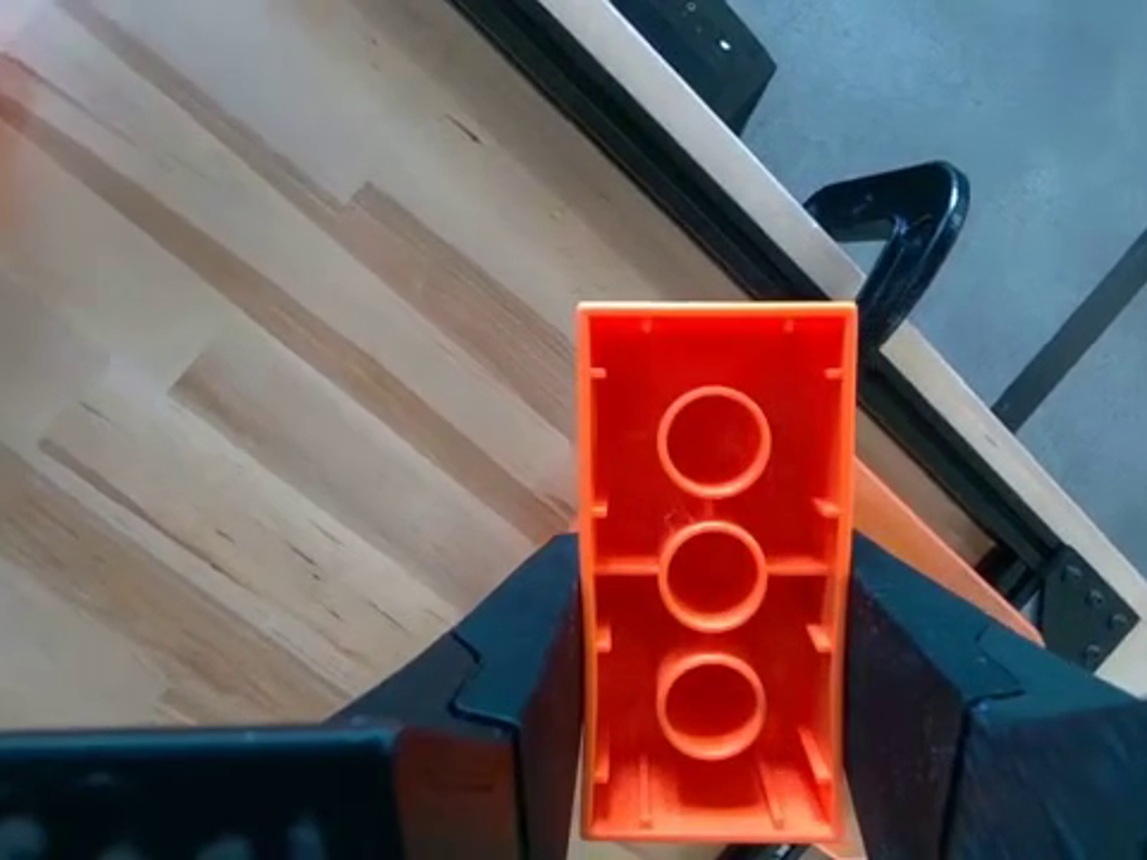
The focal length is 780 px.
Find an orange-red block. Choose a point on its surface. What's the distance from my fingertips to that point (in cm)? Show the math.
Where the fingertips would meet: pixel (699, 563), depth ≈ 10.9 cm
Orange-red block: pixel (715, 383), depth ≈ 9.0 cm
Forward = object depth - fingertip depth = 9.0 - 10.9 = -1.9 cm
Right of the fingertips ≈ 0.0 cm
Down from the fingertips ≈ -2.4 cm
Distance = √(forward² + right² + down²) = √((-1.9)² + 0.0² + (-2.4)²) = 3.1 cm
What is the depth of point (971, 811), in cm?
6.1
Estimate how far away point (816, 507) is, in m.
0.089
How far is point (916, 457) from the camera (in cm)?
35.5
